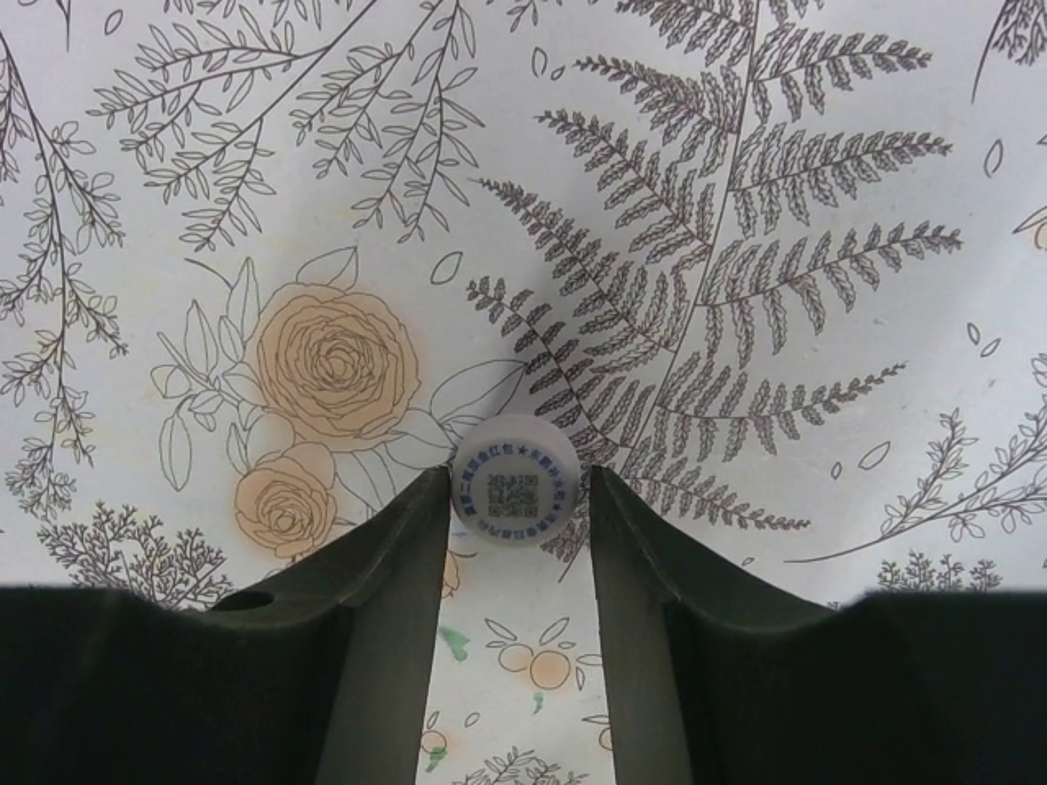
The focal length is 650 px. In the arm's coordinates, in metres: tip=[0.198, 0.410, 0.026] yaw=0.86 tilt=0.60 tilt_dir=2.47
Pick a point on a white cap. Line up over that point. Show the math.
White cap: pixel (517, 470)
Where the gripper would land: (518, 482)
Gap right in the image ≈ 0.000 m
Gap up in the image ≈ 0.006 m
Image right, in the arm's axes = (cos(yaw), sin(yaw)) = (cos(0.86), sin(0.86)) = (0.652, 0.758)
Image up, in the arm's axes = (-sin(yaw), cos(yaw)) = (-0.758, 0.652)
Move = gap right * image right + gap up * image up = 0.000 * (0.652, 0.758) + 0.006 * (-0.758, 0.652) = (-0.005, 0.004) m
New position = tip + move = (0.198, 0.410) + (-0.005, 0.004) = (0.193, 0.414) m
Length of the move = sqrt((-0.005)^2 + 0.004^2) = 0.006 m
Lined up before the move (within 0.02 m)? 0.006 < 0.02, so yes
